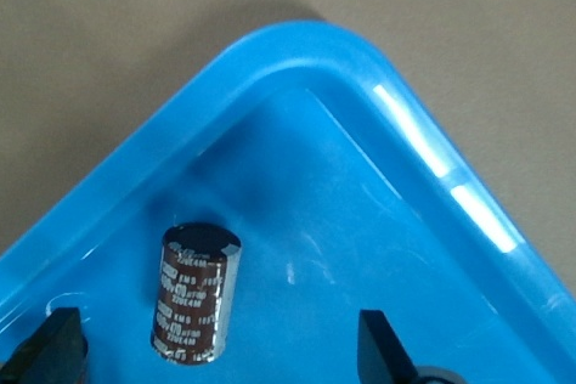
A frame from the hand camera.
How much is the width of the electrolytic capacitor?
0.027 m

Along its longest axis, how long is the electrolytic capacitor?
0.053 m

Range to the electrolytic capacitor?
0.165 m

